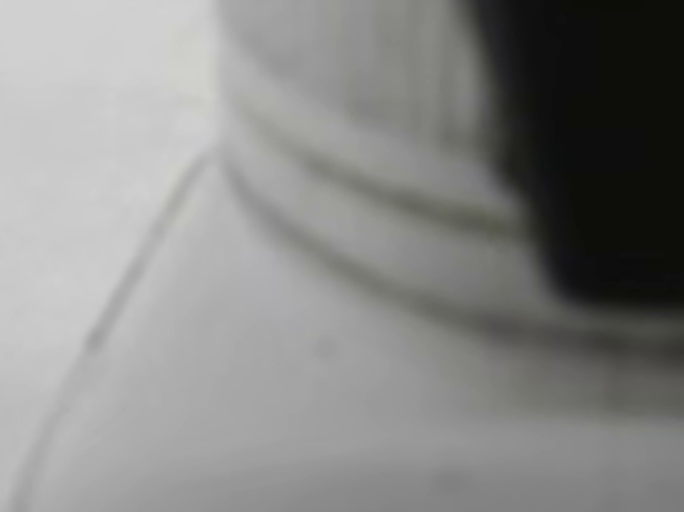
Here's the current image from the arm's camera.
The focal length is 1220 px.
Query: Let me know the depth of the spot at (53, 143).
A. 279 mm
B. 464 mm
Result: A.
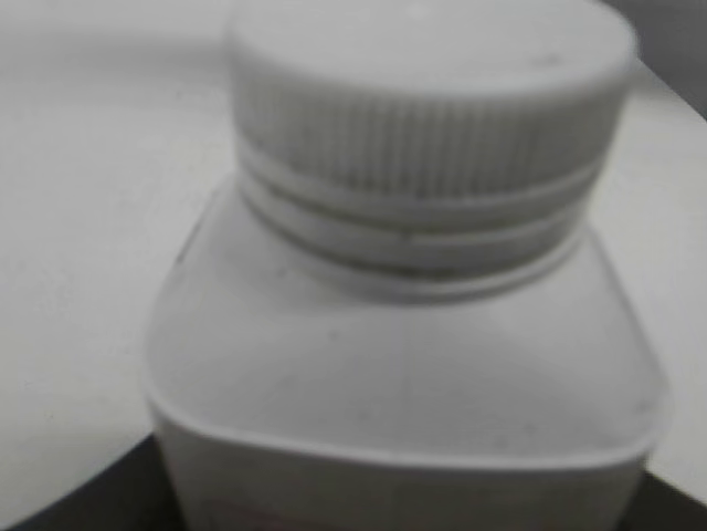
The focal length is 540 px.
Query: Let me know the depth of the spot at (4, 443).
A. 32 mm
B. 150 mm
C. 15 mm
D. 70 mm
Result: B.
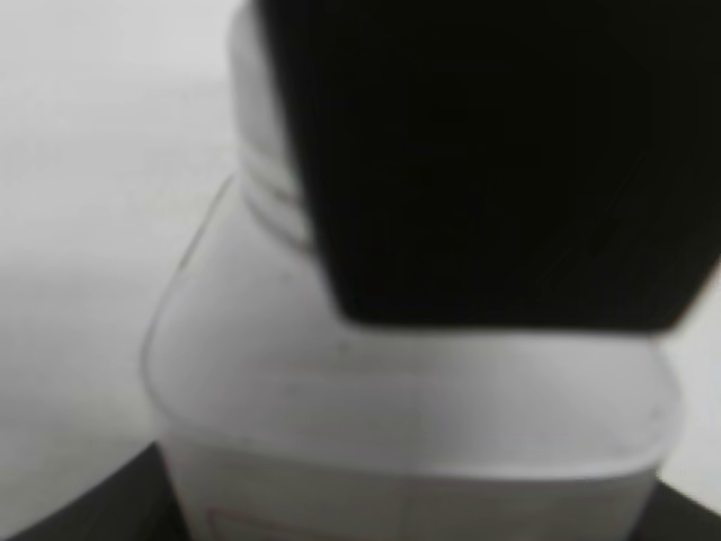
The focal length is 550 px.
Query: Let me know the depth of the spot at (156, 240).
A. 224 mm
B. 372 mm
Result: A.
